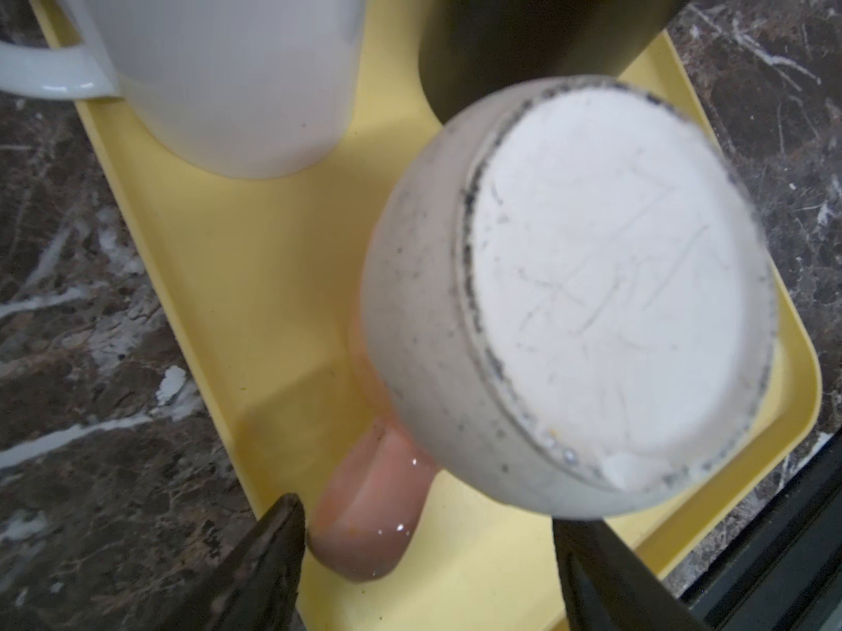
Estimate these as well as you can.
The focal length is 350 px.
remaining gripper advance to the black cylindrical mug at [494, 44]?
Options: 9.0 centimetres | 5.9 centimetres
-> 9.0 centimetres
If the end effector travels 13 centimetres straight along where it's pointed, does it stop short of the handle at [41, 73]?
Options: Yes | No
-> No
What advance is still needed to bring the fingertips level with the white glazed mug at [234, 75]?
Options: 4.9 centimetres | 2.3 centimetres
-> 4.9 centimetres
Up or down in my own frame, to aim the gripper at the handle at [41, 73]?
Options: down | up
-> up
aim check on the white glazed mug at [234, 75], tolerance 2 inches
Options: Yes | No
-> No
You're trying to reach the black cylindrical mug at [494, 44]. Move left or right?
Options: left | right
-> right
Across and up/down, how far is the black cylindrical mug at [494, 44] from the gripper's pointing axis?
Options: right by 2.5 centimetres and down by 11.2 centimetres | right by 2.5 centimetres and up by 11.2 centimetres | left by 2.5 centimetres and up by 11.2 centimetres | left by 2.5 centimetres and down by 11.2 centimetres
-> right by 2.5 centimetres and up by 11.2 centimetres
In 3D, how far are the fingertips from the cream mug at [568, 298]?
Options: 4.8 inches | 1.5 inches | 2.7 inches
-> 2.7 inches
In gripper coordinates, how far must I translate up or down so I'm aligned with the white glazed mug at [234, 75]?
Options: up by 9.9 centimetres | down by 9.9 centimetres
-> up by 9.9 centimetres
